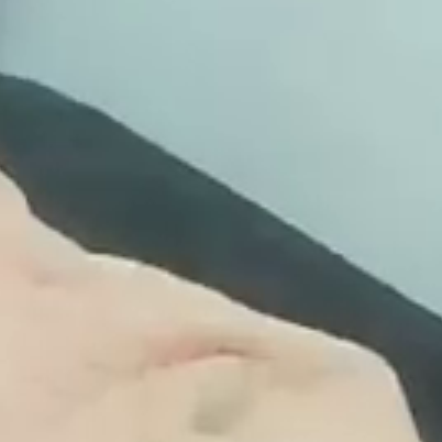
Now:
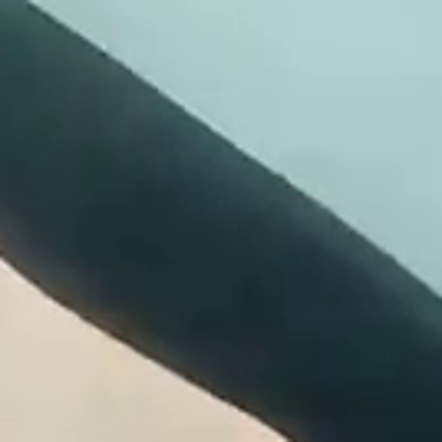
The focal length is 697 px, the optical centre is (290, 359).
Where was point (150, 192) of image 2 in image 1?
[359, 314]
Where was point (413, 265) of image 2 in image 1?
out of view
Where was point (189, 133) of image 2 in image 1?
[352, 272]
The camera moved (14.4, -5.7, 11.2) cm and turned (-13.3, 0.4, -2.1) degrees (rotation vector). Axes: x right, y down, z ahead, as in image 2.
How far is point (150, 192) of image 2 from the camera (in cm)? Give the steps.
Same point in image 1: (359, 314)
Lens distortion: too large to triangulate
Depth by eye ≈ 42.3 cm
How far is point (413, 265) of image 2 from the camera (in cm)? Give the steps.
Same point in image 1: out of view, so can't triangulate
Depth by eye ≈ 53.4 cm
